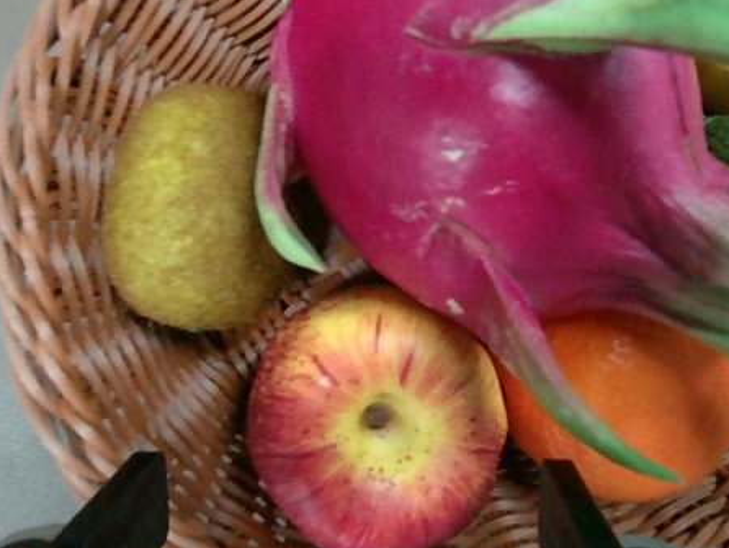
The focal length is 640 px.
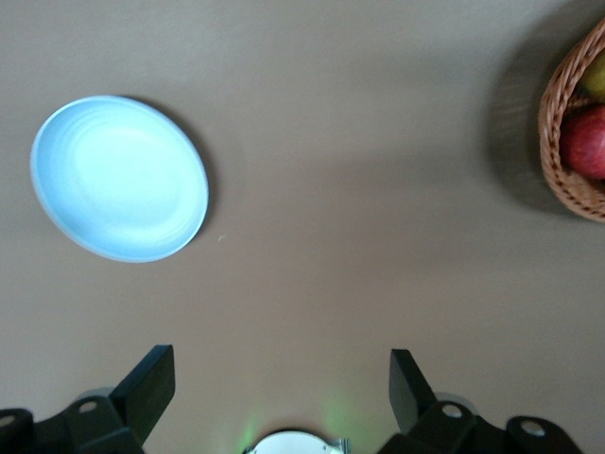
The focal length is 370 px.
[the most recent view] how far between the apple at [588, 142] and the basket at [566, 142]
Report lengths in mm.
roughly 19 millimetres
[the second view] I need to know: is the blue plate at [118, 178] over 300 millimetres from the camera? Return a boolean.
true
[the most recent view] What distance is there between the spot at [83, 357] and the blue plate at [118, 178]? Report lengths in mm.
~319 millimetres
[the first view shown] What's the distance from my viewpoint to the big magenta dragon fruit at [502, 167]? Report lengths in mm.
About 125 millimetres.
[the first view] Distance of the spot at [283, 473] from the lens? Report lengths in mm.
About 162 millimetres from the camera.
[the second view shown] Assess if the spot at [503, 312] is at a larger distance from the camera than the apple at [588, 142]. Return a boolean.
true
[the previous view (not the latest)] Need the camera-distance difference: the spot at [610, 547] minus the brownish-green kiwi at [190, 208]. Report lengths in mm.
Depth difference is -47 millimetres.
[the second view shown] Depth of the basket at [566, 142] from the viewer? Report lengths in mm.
The camera is 375 millimetres from the basket at [566, 142].
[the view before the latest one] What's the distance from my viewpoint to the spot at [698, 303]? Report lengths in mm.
Maybe 133 millimetres.
